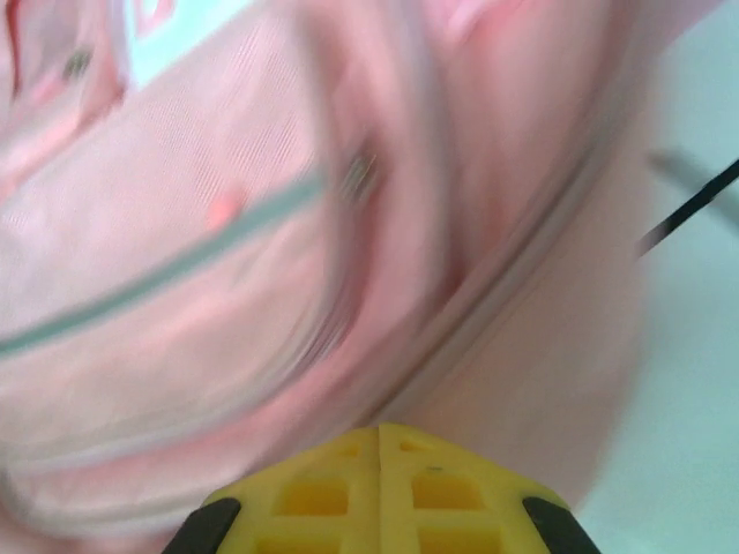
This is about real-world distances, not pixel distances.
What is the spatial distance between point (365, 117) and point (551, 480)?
0.387 ft

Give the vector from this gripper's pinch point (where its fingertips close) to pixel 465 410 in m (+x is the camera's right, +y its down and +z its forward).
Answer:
(0.027, 0.004, 0.042)

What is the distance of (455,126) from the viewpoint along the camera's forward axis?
0.124 meters

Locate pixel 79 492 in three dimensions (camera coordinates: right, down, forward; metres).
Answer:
(-0.112, 0.081, 0.174)

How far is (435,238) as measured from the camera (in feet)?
0.402

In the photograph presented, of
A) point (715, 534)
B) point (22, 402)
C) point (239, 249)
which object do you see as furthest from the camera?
point (22, 402)

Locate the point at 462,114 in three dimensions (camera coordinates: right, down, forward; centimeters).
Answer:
(2.5, -4.6, 12.4)

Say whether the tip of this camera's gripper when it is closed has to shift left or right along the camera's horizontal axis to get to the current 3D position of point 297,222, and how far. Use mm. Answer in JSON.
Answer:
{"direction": "left", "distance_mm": 24}

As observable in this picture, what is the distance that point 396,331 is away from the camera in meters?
0.126

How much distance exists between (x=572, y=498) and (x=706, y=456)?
3.6 centimetres

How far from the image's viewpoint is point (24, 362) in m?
0.196

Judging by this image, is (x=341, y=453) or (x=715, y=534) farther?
(x=715, y=534)

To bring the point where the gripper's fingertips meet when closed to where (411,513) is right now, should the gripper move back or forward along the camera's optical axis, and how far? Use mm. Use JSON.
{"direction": "back", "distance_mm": 33}

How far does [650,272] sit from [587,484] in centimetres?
6.4

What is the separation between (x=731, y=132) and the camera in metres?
0.123

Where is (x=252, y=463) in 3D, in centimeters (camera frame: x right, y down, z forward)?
(-3.7, 5.7, 14.2)

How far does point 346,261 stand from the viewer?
13.3cm

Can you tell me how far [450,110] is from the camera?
0.125 metres

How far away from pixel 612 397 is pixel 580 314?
0.025m

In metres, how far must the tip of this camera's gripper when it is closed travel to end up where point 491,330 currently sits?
0.056

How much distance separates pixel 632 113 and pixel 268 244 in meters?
0.117

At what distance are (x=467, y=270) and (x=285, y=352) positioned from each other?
2.38 inches

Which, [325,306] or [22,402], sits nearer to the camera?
[325,306]

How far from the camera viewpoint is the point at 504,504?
0.061 metres

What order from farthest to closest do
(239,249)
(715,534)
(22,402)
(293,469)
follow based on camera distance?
(22,402) > (239,249) > (715,534) > (293,469)

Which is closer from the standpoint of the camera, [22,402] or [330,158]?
[330,158]

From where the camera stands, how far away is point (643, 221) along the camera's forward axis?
0.431 ft
